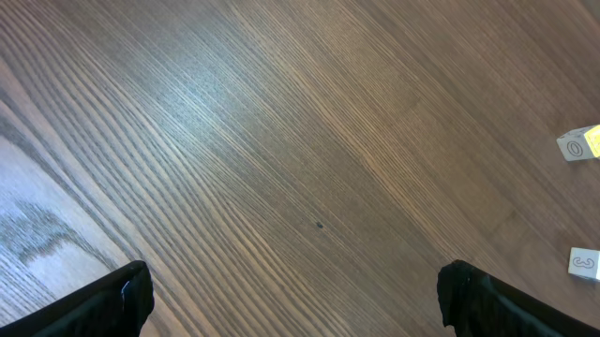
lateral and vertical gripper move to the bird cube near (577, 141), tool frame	0.316 meters to the right, 0.050 meters down
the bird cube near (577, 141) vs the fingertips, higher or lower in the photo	higher
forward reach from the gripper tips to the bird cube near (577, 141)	0.251 meters
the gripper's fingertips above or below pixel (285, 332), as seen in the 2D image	above
